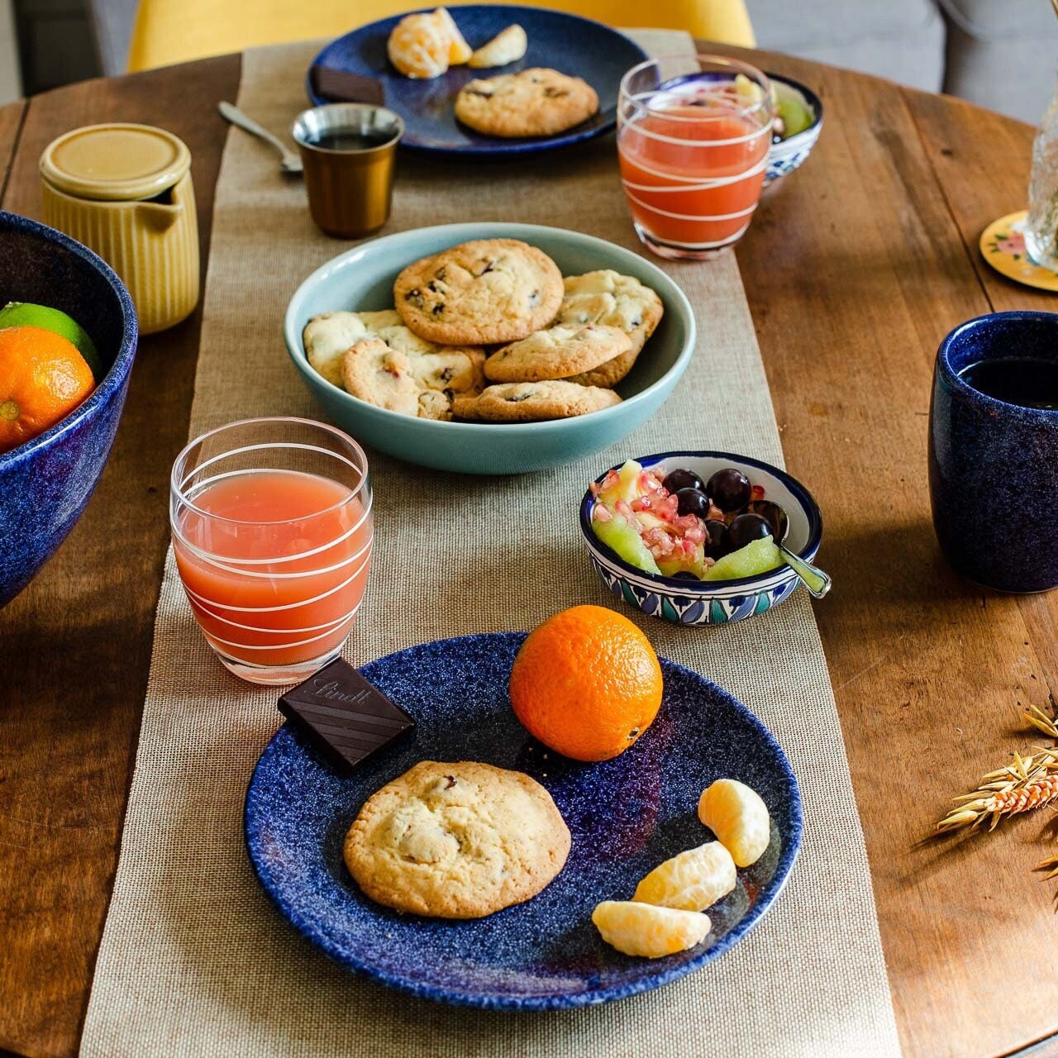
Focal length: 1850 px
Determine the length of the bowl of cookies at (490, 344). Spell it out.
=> Nineteen centimetres
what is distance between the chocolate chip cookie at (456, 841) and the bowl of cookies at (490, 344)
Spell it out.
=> Thirty centimetres
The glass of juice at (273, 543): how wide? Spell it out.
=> Eight centimetres
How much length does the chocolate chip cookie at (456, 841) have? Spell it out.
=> Eight centimetres
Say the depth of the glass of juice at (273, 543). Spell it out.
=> Seventy-two centimetres
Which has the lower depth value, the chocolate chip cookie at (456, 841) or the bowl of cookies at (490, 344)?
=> The chocolate chip cookie
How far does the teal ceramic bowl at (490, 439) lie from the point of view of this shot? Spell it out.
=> Eighty-two centimetres
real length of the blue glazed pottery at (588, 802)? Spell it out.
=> Twenty-one centimetres
